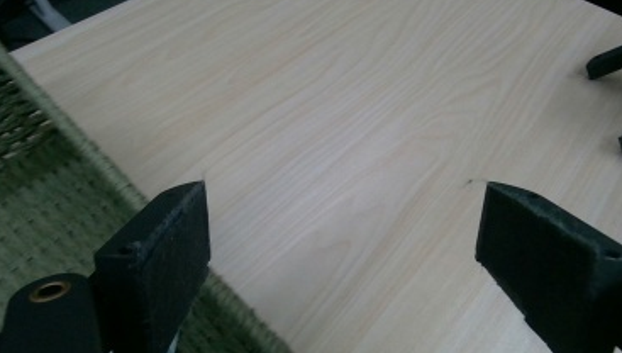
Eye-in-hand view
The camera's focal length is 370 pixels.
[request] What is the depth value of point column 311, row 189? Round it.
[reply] ~29 centimetres
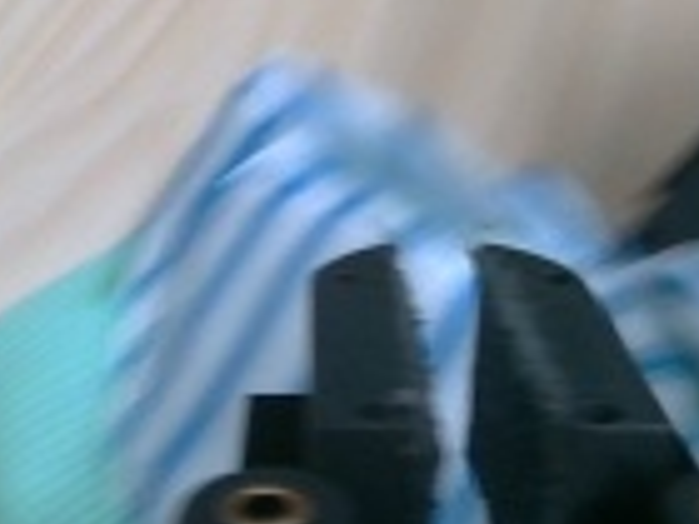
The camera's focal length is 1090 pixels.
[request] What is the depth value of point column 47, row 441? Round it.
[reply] ~18 centimetres
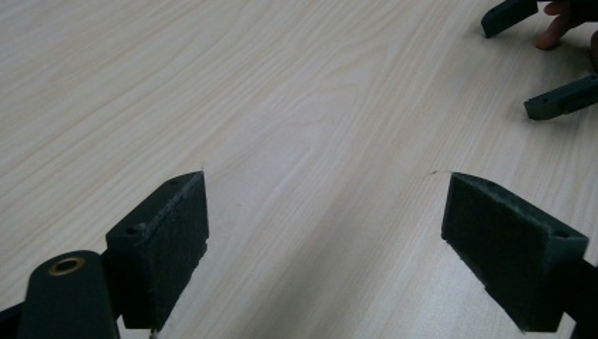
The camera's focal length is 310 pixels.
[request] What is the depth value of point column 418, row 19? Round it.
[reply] ~29 centimetres
